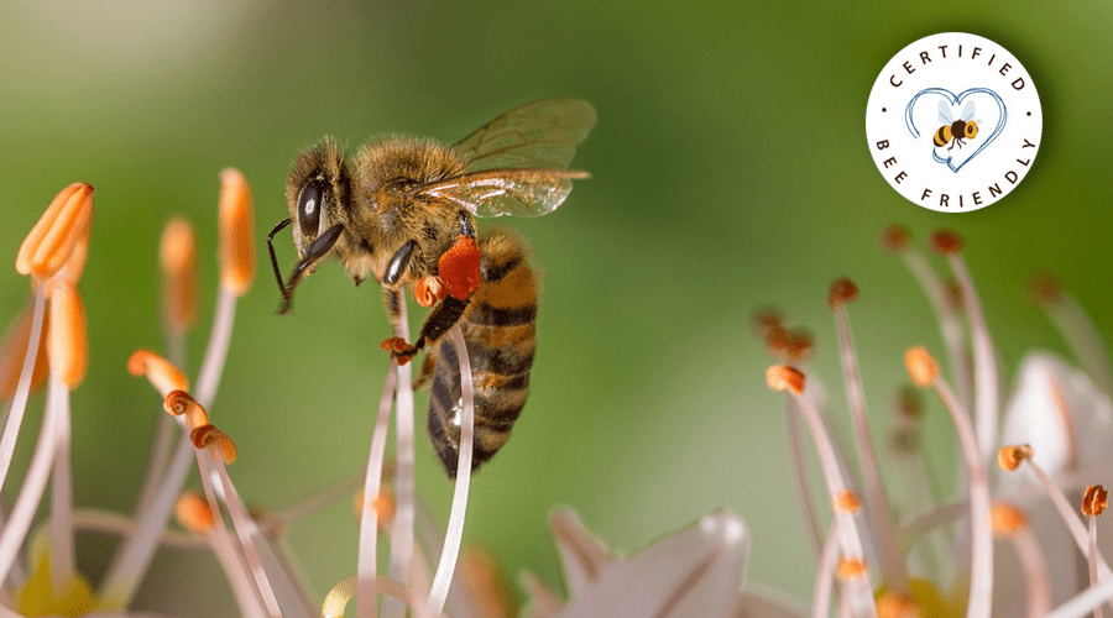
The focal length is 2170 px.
Question: How far from the camera would you say the honey bee seen at column 445, row 250 is?
Answer: 0.068m

